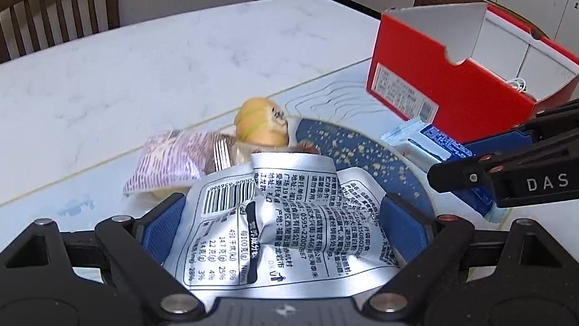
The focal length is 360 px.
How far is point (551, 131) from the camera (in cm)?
18.7
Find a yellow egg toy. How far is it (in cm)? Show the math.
Location: (260, 119)
Edges: (234, 122), (287, 122)
Span in pixels = 287 - 234 = 53 px
Real span ≈ 4.8 cm
Distance = focal length · real span / span in pixels = 360 · 4.8 / 53 = 32.6 cm
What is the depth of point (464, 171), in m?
0.17
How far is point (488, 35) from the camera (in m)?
0.54
